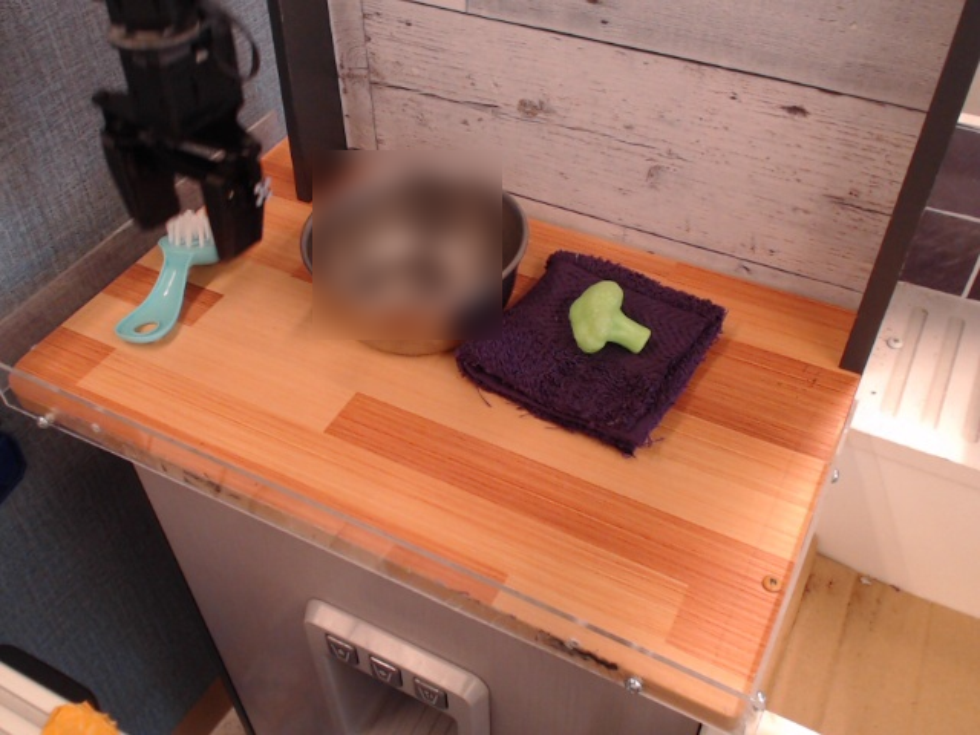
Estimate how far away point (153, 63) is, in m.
0.408
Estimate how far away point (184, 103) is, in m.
0.425
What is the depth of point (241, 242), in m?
0.470
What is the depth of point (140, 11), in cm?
39.6
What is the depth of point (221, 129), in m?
0.436
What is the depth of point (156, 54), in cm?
40.0
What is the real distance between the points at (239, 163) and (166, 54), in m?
0.056
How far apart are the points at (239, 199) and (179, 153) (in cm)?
4.1
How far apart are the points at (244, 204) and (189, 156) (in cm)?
3.7
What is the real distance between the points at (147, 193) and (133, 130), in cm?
3.3
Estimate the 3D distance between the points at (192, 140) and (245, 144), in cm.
2.5
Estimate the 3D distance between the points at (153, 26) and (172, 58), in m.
0.015
